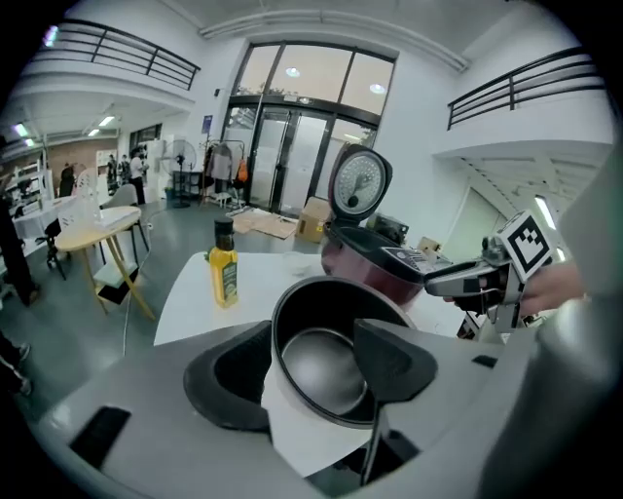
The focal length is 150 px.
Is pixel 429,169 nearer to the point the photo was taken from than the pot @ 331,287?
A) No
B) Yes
A) No
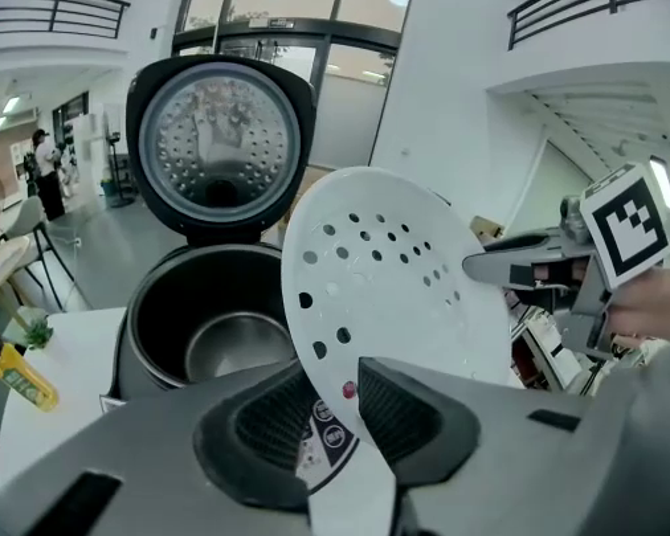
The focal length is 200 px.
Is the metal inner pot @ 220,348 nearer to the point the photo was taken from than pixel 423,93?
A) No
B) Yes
B) Yes
